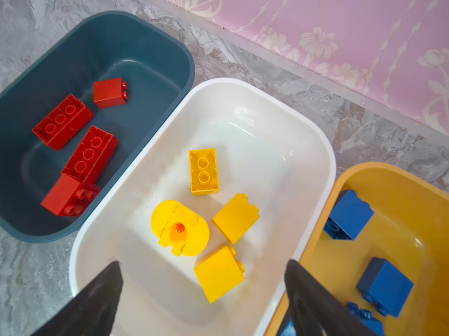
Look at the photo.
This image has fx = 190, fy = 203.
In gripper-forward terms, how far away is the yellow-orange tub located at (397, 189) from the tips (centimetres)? 9 centimetres or so.
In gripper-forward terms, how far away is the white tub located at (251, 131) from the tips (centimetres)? 18 centimetres or so.
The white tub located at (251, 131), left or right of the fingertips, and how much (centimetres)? That's 7 centimetres right.
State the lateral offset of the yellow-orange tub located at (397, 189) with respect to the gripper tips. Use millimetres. I'd say 194 millimetres right.
